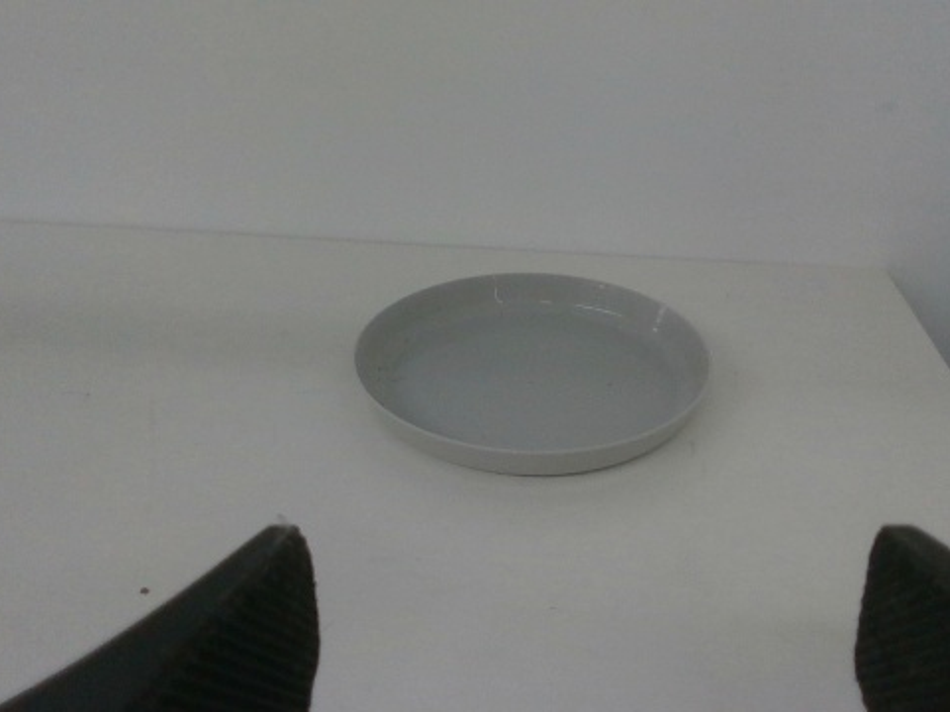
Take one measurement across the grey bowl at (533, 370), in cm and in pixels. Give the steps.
Actual span ≈ 17.9 cm
Edges: (357, 374), (709, 374)
Apparent span = 709 - 357 = 352 px
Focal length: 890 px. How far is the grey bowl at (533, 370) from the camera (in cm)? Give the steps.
Depth = focal length × actual span / apparent span = 890 × 17.9 / 352 = 45.3 cm
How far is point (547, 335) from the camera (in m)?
0.52
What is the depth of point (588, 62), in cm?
56.4
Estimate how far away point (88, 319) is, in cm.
51.8
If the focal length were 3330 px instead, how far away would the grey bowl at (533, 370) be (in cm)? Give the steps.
Depth = focal length × actual span / apparent span = 3330 × 17.9 / 352 = 169.3 cm
